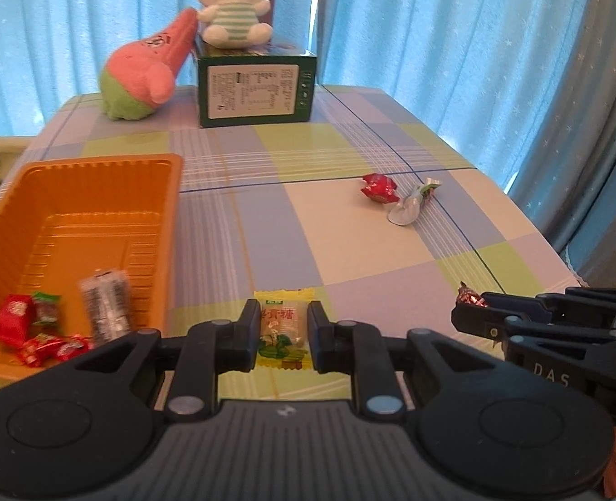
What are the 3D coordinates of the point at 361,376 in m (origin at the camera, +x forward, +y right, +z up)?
(0.075, 0.013, -0.029)

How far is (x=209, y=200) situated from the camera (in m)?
0.41

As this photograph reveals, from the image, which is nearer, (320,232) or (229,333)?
(229,333)

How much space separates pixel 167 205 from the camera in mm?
294

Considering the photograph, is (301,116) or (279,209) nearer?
(279,209)

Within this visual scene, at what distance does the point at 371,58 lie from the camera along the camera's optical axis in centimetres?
81.3

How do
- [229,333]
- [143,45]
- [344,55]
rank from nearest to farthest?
[229,333] < [143,45] < [344,55]

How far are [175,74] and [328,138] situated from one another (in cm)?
31.5

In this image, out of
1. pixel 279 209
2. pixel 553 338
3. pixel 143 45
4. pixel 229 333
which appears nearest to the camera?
pixel 229 333

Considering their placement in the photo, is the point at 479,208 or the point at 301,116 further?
the point at 301,116

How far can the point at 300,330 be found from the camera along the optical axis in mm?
143

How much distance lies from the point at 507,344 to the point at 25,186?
18.48 inches

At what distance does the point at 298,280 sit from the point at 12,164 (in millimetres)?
1091

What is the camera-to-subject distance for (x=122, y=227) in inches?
13.75

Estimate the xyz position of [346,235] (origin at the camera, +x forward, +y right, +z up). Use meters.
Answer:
(0.401, 0.045, 0.018)

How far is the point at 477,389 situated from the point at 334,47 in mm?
923

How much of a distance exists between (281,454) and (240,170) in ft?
1.44

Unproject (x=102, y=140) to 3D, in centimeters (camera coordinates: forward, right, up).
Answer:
(47.0, -34.4, 18.0)

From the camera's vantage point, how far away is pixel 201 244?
356 millimetres

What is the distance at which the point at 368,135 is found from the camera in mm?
596

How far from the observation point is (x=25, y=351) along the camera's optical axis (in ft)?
0.67

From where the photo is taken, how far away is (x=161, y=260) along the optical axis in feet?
0.81

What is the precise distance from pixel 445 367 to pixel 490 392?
0.60 inches
